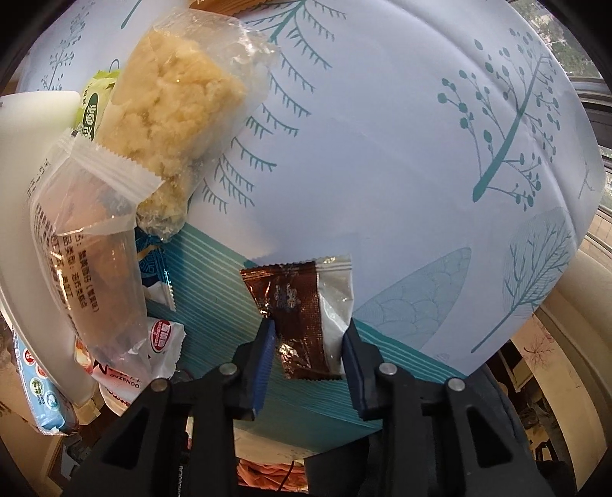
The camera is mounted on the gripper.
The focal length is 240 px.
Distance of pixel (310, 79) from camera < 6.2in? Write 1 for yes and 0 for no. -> 1
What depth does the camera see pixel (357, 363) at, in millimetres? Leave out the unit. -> 81
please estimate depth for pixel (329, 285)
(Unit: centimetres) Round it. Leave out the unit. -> 11
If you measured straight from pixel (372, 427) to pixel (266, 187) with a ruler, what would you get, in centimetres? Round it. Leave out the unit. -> 27
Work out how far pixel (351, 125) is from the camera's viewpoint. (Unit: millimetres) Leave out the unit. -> 89
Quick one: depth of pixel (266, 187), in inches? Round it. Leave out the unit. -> 4
